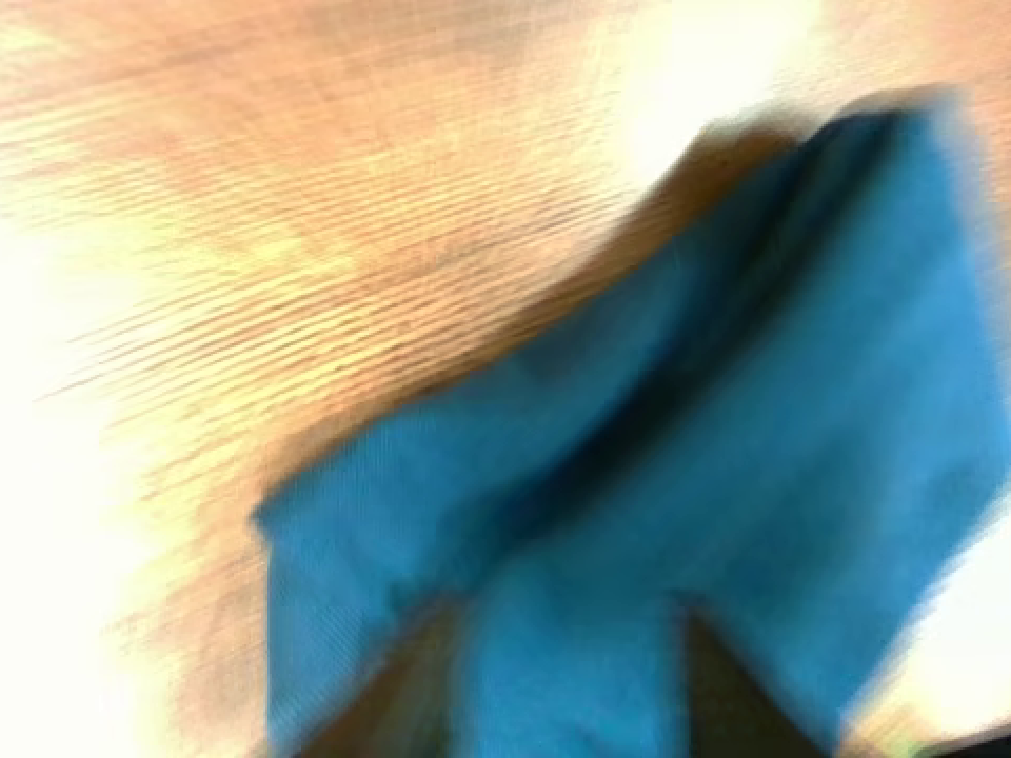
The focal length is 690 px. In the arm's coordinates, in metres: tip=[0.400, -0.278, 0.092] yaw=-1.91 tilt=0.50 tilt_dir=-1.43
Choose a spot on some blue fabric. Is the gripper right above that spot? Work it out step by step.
Blue fabric: pixel (727, 453)
Spot straight below the gripper: (407, 432)
Error right in the picture ≈ 0.090 m
Error up in the picture ≈ -0.013 m
Picture right, in the arm's axes = (cos(yaw), sin(yaw)) = (cos(-1.91), sin(-1.91)) = (-0.333, -0.943)
Picture up, in the arm's axes = (-sin(yaw), cos(yaw)) = (0.943, -0.333)
Move = error right · picture right + error up · picture up = 0.090 · (-0.333, -0.943) + (-0.013) · (0.943, -0.333) = (-0.042, -0.081) m
New position = tip + move = (0.400, -0.278) + (-0.042, -0.081) = (0.358, -0.359) m
Distance to move = √((-0.042)² + (-0.081)²) = 0.091 m
Lined up (within 0.02 m)? 0.091 ≥ 0.02, so no
